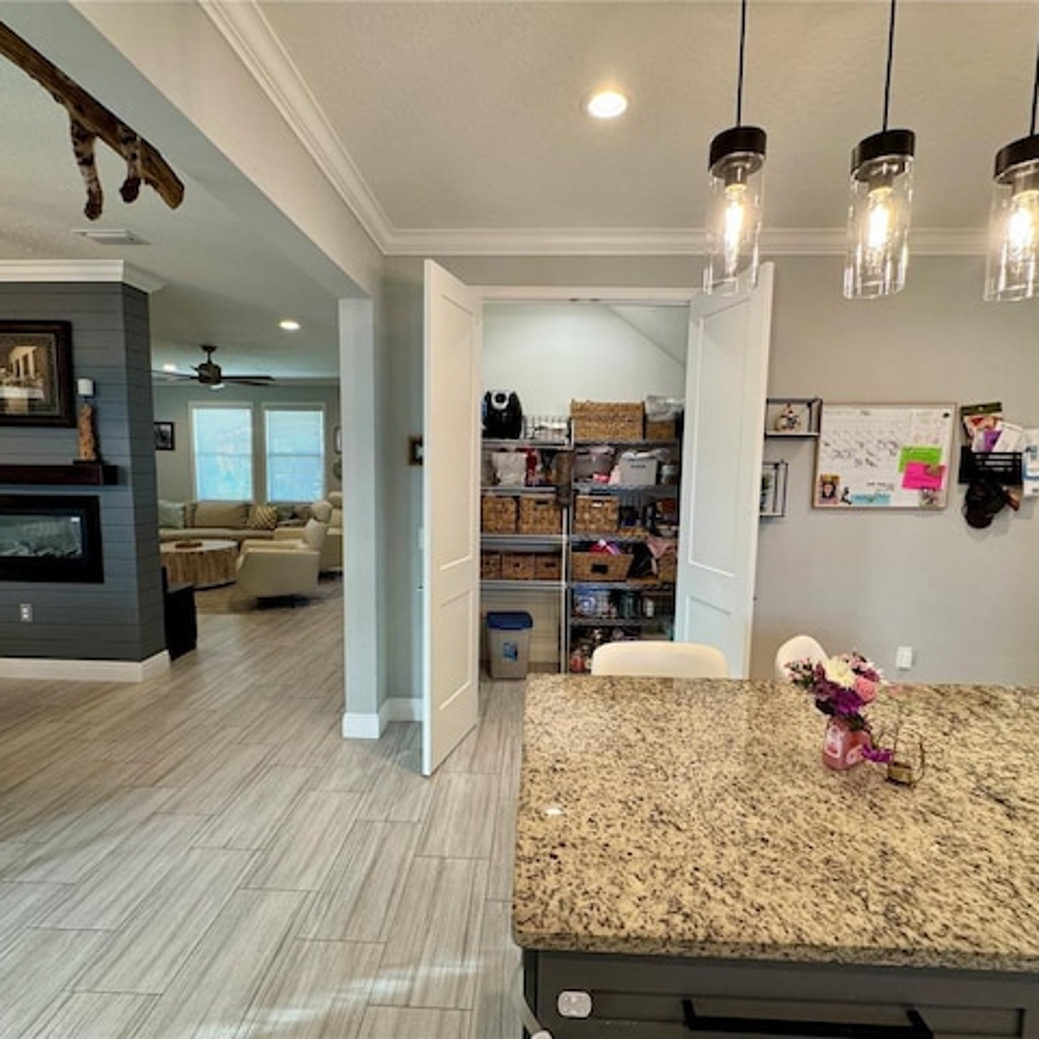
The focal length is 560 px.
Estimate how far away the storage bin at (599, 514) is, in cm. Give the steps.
Edge pixels: (574, 514), (619, 514)
True size ≈ 30.4 cm
Apparent size = 619 − 574 = 45 px
Depth = focal length × true size / apparent size = 560 × 30.4 / 45 = 378.3 cm
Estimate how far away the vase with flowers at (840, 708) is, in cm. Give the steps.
Edge pixels: (830, 656), (848, 769)
True size ≈ 23.7 cm
Apparent size = √((848 − 830)² + (769 − 656)²) = 114 px
Depth = focal length × true size / apparent size = 560 × 23.7 / 114 = 116.4 cm
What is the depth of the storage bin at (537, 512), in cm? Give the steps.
Edge pixels: (518, 516), (562, 516)
True size ≈ 30.3 cm
Apparent size = 562 − 518 = 44 px
Depth = focal length × true size / apparent size = 560 × 30.3 / 44 = 385.6 cm
